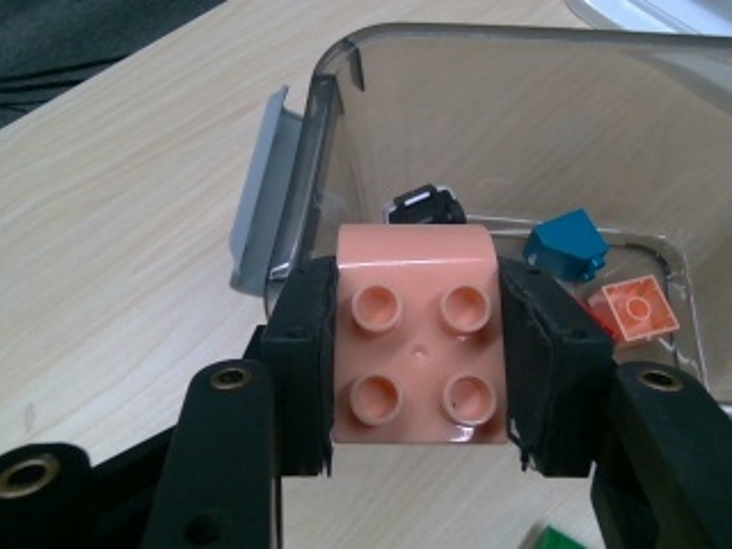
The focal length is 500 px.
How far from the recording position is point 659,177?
11.05 inches

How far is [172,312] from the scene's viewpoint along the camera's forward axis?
30.5 centimetres

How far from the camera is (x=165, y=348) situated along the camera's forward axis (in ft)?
0.968

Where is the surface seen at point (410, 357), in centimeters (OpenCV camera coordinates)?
(0.9, 1.8, 10.5)

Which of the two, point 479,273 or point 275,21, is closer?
point 479,273

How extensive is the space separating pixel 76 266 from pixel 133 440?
0.124 metres

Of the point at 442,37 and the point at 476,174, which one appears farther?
the point at 476,174

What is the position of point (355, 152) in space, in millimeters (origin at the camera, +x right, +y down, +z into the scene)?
(-5, -62, 250)

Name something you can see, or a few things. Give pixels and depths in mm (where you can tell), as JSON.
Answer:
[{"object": "clear plastic bin", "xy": [595, 113]}, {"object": "pink brick", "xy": [415, 344], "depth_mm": 105}, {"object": "orange brick", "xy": [639, 309], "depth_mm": 264}]

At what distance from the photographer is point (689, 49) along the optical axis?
20.5 cm

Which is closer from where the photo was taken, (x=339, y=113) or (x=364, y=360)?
(x=364, y=360)

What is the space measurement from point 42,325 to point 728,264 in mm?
424

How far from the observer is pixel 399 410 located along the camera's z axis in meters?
0.098

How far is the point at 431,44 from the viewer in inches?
8.59

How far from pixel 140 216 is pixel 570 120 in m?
0.274

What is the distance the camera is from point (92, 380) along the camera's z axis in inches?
11.40

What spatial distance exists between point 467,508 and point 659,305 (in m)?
0.149

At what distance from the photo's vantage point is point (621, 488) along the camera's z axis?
0.070m
